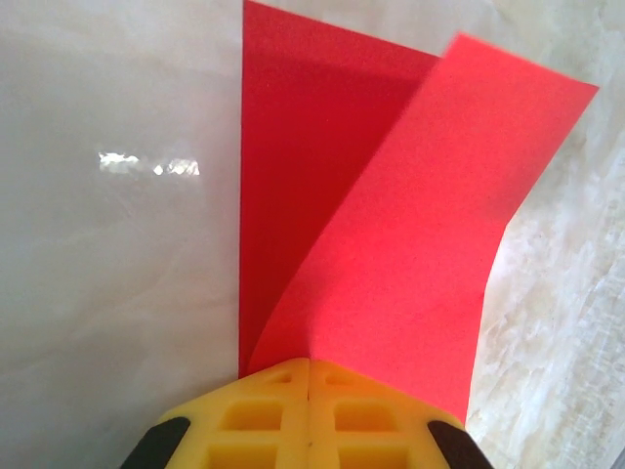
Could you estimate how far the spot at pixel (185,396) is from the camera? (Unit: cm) Close to 7.6 centimetres.
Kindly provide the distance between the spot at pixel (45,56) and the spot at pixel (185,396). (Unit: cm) Straight line: 6.2 centimetres.
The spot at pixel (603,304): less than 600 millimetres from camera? yes
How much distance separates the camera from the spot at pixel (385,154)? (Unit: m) About 0.093 metres.
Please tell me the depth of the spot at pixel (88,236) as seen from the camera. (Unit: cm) Depth: 5.9 centimetres.
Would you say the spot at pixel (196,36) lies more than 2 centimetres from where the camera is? yes
